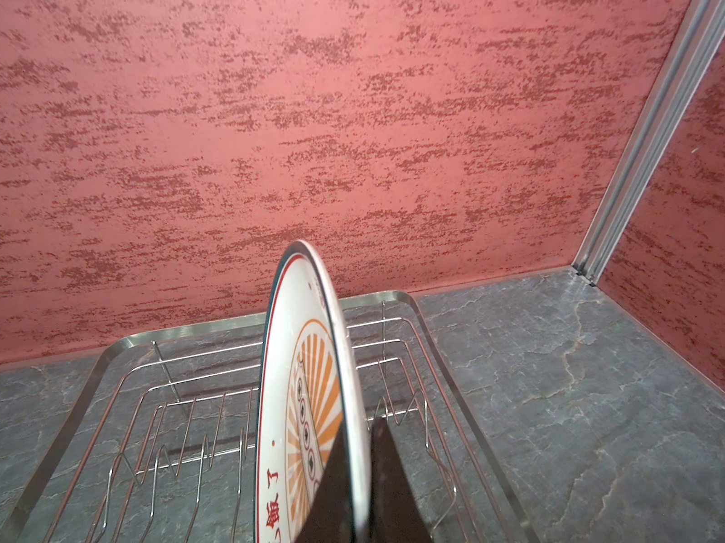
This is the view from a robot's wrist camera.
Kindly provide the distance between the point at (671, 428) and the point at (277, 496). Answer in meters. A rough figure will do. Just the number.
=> 0.41
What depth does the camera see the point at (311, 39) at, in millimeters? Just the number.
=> 292
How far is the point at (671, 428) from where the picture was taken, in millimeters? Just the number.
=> 335
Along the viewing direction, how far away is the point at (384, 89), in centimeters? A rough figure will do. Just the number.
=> 33
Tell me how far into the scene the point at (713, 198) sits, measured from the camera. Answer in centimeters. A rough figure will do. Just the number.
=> 40
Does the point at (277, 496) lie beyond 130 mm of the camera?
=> yes
